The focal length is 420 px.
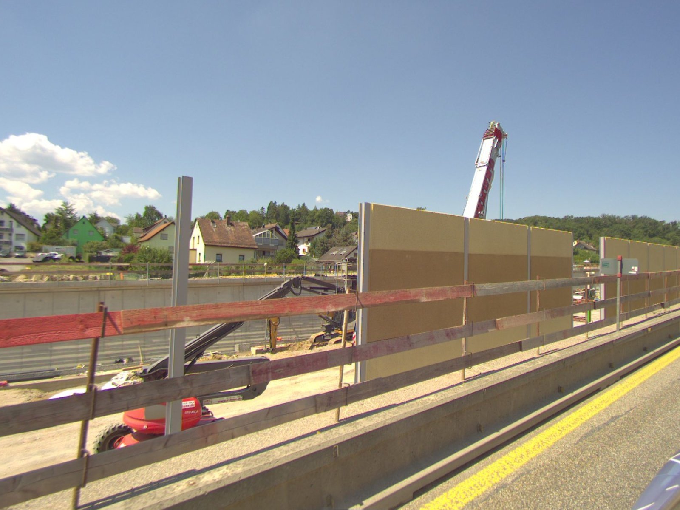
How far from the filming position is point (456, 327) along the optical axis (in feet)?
47.0

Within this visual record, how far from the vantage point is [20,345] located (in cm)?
2336

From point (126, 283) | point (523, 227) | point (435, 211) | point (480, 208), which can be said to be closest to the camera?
point (435, 211)

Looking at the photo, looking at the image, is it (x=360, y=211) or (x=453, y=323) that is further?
(x=453, y=323)

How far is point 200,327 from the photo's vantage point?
30.1 meters

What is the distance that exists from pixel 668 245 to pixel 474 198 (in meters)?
21.2

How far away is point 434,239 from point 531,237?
23.0 feet

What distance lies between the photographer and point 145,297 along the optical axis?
2797cm

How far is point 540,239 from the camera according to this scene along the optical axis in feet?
61.4

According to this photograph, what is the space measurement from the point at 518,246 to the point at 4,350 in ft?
86.9

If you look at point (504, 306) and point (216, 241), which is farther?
point (216, 241)

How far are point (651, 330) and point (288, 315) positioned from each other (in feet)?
99.9

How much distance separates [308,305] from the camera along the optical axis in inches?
1241

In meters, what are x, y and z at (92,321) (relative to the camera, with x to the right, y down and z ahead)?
(-15.00, 3.89, 25.83)

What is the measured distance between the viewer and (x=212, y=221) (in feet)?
231

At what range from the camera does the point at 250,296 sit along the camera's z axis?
3305 centimetres

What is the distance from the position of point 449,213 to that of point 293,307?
61.3 ft

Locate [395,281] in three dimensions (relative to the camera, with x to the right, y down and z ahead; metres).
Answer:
(1.62, 0.76, 12.28)

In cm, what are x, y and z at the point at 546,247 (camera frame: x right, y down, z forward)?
(943, -31, 1912)

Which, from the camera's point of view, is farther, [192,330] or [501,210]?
[192,330]

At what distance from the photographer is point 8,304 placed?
23432 millimetres

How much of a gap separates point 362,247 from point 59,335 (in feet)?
71.2

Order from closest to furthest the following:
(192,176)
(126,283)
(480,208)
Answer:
(192,176), (480,208), (126,283)
